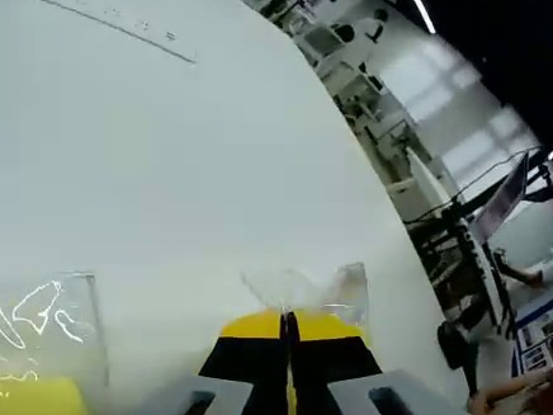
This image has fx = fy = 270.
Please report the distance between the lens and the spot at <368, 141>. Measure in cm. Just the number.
458.1
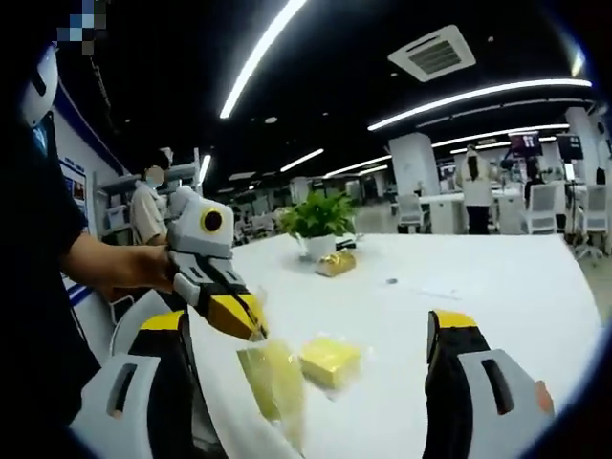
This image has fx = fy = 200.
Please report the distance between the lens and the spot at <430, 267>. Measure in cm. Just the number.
63.4
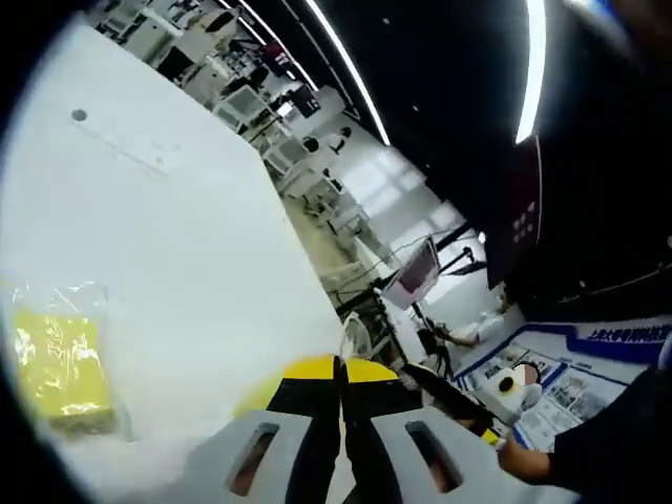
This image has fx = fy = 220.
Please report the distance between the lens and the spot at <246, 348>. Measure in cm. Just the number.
26.4
